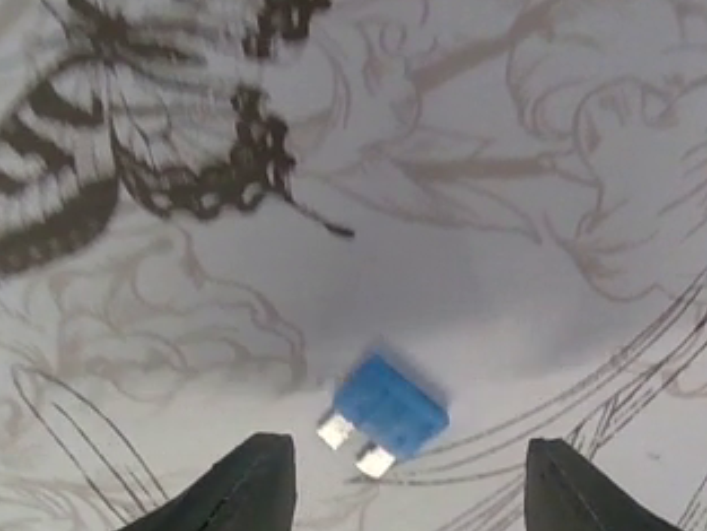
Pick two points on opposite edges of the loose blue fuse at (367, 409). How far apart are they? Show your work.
True span ≈ 1.9 cm
Endpoints: (342, 384), (413, 454)
Span in pixels = √((413 − 342)² + (454 − 384)²) = 100 px
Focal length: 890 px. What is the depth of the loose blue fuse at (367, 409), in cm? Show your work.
Depth = focal length × true span / span in pixels = 890 × 1.9 / 100 = 16.9 cm
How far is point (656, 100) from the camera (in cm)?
15.2
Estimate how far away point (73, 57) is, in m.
0.139
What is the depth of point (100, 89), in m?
0.142
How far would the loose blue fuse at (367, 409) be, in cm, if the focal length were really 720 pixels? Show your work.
Depth = focal length × true span / span in pixels = 720 × 1.9 / 100 = 13.7 cm
